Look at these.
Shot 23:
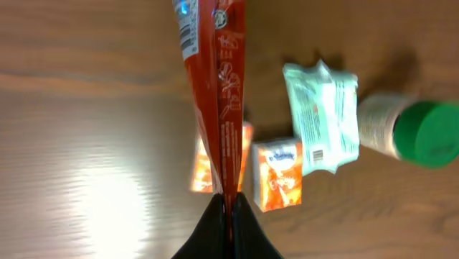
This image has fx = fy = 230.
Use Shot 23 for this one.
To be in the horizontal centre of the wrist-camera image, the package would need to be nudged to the left.
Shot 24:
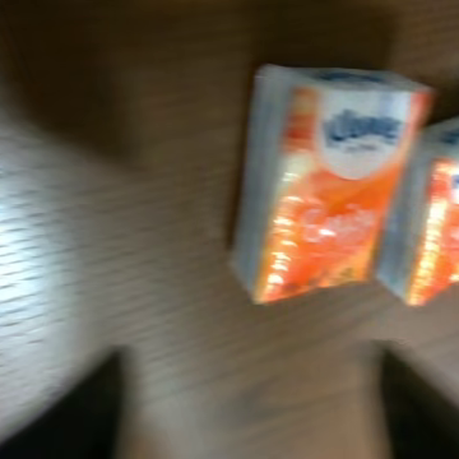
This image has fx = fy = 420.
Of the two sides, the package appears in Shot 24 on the right.
